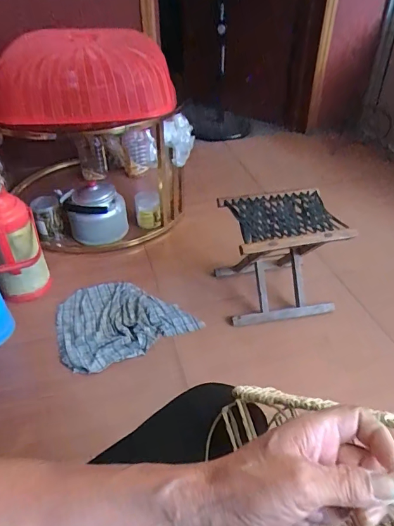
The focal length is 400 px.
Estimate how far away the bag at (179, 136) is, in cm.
142.3
